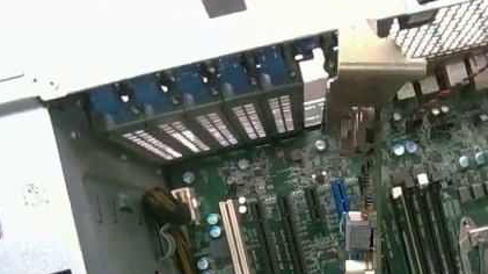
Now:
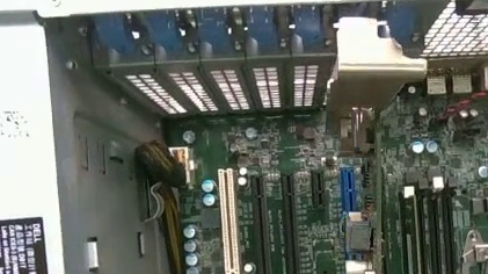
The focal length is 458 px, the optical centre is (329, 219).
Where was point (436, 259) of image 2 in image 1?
[434, 250]
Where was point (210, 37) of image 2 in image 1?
[189, 89]
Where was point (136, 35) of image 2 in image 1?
[125, 98]
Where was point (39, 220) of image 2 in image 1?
[68, 271]
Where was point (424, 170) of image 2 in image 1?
[409, 169]
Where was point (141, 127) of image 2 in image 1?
[144, 176]
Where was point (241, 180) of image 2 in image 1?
[242, 208]
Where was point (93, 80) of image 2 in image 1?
[95, 144]
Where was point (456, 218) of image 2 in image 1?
[446, 209]
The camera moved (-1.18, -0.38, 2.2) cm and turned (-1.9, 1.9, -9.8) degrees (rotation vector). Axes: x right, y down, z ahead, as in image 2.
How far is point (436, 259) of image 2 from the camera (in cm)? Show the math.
In image 1: (434, 250)
Lens distortion: small
With the camera's turn undone = (434, 250) rotated by (1.9, -1.9, 9.8) degrees = (413, 251)
Shift in x = 413 - 436 = -23 px
Pixels from centre = 413 - 329 = 84 px
Depth = (focal length * move right - pixels from centre * move ahead) / shift = (458 * (-1.18) - 84 * 2.2) / (-23) = (-540.44 - 184.8) / (-23) = -725.24 / (-23) = 31.5 cm
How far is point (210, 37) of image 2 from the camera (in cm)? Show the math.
In image 1: (189, 89)
Lens distortion: small
With the camera's turn undone = (189, 89) rotated by (1.9, -1.9, 9.8) degrees = (197, 47)
Shift in x = 197 - 210 = -13 px
Pixels from centre = 197 - 329 = -132 px
Depth = (focal length * move right - pixels from centre * move ahead) / shift = (458 * (-1.18) - (-132) * 2.2) / (-13) = (-540.44 - (-290.4)) / (-13) = -250.04 / (-13) = 19.2 cm
